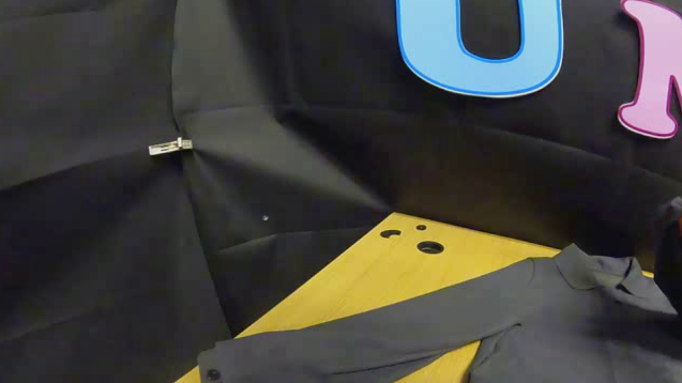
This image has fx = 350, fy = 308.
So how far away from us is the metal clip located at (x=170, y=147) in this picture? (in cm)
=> 68.1 centimetres
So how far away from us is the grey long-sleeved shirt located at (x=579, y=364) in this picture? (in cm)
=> 30.5 centimetres
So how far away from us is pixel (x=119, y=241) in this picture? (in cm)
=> 60.5 centimetres
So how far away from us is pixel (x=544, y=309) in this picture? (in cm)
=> 42.9 centimetres
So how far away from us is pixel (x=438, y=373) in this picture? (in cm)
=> 33.7 centimetres
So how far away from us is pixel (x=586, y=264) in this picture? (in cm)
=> 52.5 centimetres
